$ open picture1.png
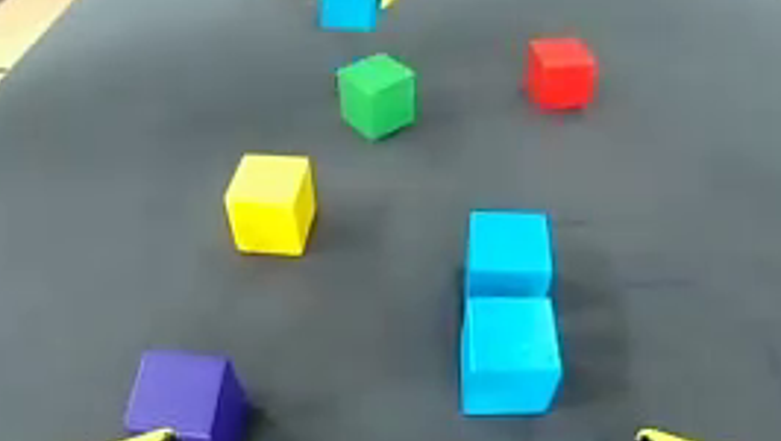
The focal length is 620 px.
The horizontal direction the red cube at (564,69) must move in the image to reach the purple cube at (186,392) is left.
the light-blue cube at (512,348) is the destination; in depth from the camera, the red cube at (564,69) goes closer
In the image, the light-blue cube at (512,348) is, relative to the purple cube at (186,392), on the right.
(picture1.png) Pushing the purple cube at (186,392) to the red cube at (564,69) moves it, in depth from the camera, farther
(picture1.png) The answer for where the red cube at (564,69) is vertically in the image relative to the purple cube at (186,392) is up.
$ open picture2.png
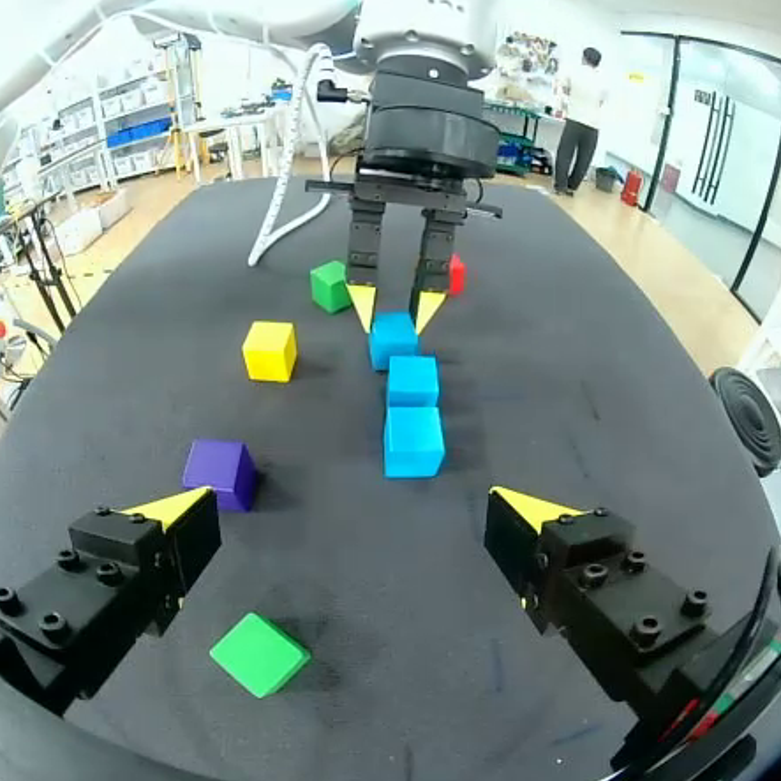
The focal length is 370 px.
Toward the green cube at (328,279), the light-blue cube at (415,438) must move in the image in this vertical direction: up.
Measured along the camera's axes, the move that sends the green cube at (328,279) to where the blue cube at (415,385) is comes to 6 cm to the right, 8 cm down and 8 cm back.
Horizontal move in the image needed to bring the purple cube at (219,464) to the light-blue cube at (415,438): right.
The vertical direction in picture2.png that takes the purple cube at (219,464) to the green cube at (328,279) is up.
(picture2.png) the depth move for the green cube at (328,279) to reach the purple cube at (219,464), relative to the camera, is closer
